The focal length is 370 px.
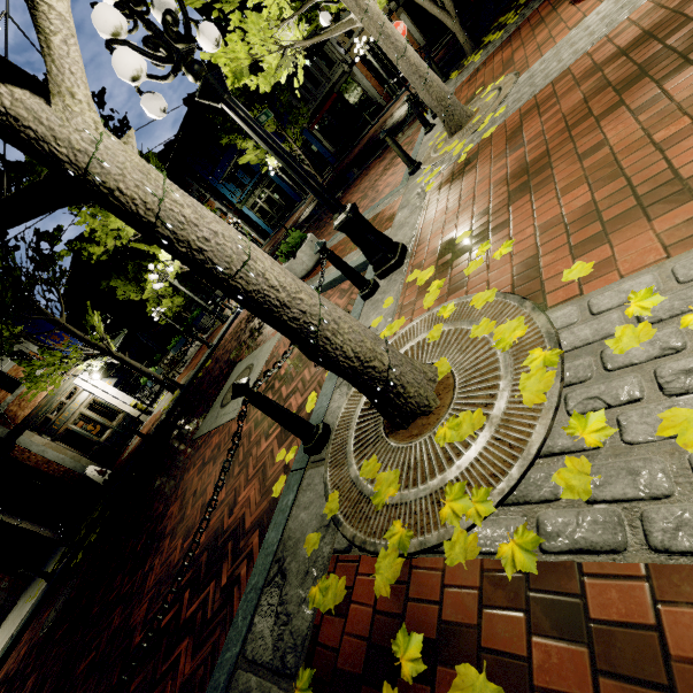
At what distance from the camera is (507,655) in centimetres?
129

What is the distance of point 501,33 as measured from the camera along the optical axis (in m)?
8.30

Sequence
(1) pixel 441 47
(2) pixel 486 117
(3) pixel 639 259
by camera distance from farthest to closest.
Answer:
(1) pixel 441 47
(2) pixel 486 117
(3) pixel 639 259

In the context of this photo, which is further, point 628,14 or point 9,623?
point 9,623

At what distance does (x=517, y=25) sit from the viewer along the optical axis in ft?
24.5

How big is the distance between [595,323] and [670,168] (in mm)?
1132

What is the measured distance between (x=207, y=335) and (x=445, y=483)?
19.3m

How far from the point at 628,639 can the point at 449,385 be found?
137 cm

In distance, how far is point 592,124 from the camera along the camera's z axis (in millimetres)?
2954

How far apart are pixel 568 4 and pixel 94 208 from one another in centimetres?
1515

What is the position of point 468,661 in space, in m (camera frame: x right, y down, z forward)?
(0.45, 1.15, 1.37)

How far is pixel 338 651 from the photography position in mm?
1818

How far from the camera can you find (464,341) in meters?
2.45

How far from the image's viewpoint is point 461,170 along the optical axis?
4711 mm

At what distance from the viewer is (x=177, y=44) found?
3261mm

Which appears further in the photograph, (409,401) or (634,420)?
(409,401)

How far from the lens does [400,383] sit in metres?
2.23

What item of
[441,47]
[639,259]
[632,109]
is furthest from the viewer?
[441,47]

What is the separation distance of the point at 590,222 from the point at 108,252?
641 inches

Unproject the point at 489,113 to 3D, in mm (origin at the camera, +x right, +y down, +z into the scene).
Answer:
(2050, -3354, 5211)

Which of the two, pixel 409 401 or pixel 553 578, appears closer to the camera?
pixel 553 578

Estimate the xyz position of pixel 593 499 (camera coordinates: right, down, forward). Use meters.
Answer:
(0.90, 0.55, 1.34)

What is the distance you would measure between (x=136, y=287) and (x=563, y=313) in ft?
109
